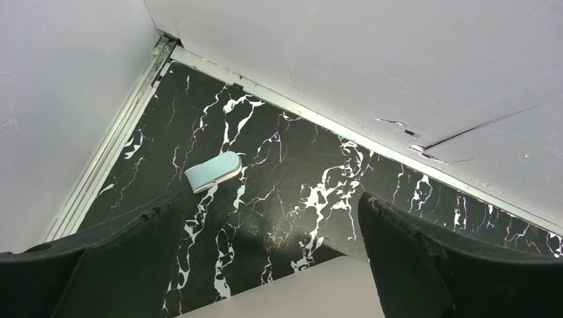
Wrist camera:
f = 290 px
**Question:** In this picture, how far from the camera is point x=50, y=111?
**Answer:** Roughly 0.267 m.

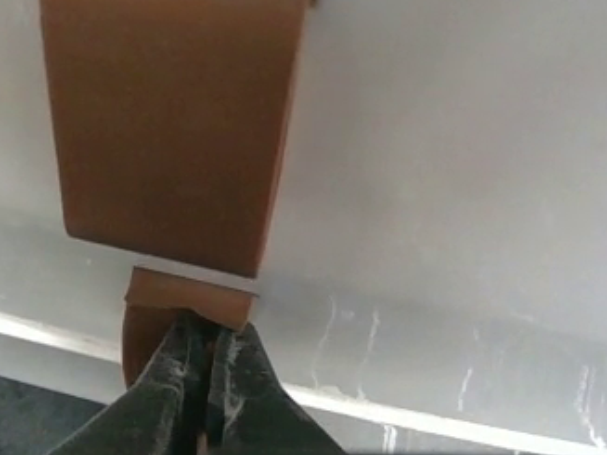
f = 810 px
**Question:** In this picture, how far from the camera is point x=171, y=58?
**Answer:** Roughly 0.080 m.

